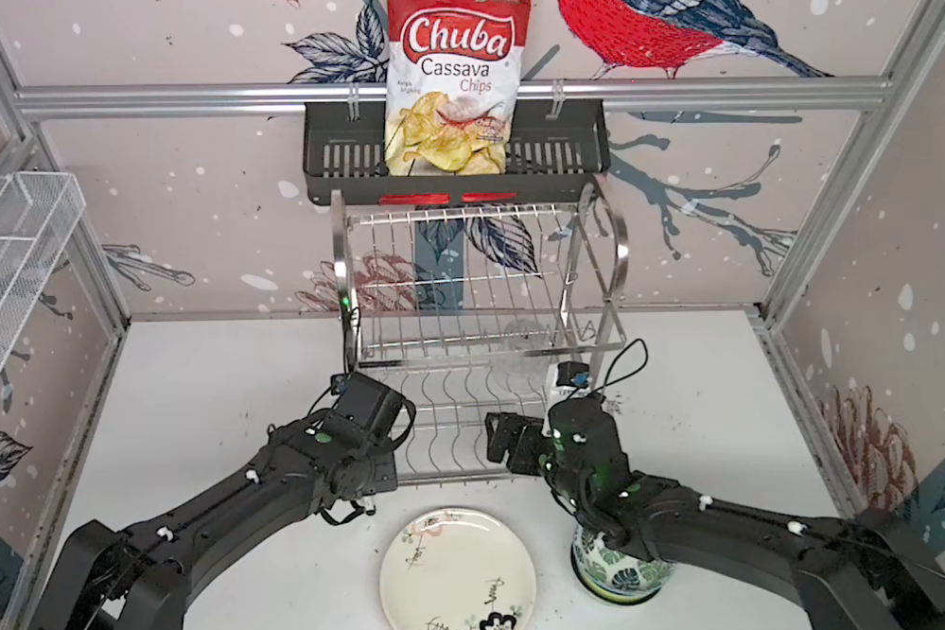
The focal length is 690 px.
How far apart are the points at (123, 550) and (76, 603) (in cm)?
4.4
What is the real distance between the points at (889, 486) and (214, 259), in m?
1.093
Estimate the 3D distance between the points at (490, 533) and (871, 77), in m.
0.818
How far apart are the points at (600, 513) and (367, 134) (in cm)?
59.8
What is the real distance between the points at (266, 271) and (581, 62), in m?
0.611
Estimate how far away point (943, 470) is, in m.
0.875
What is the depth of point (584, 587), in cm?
85.8
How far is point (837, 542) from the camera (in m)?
0.505
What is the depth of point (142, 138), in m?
1.014
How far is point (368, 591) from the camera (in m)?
0.905
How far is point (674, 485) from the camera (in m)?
0.675
